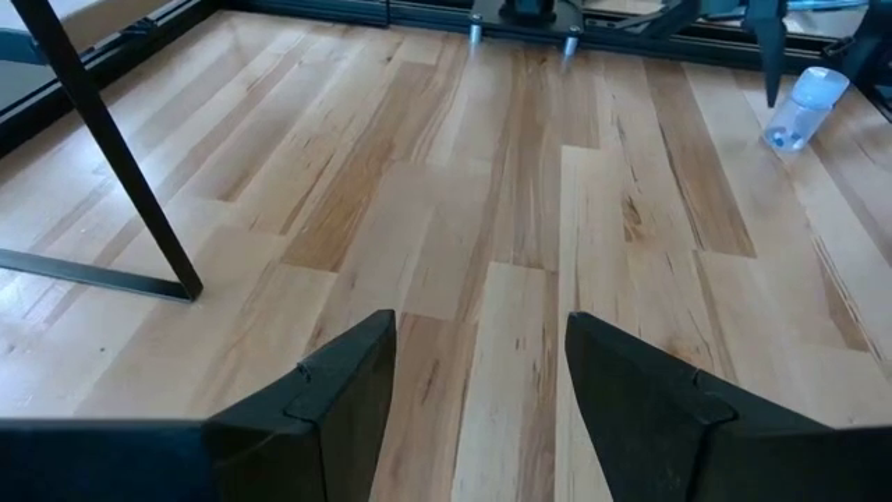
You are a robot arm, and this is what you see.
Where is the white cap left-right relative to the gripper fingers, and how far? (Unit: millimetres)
281 millimetres right

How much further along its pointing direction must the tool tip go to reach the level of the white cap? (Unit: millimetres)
about 278 millimetres

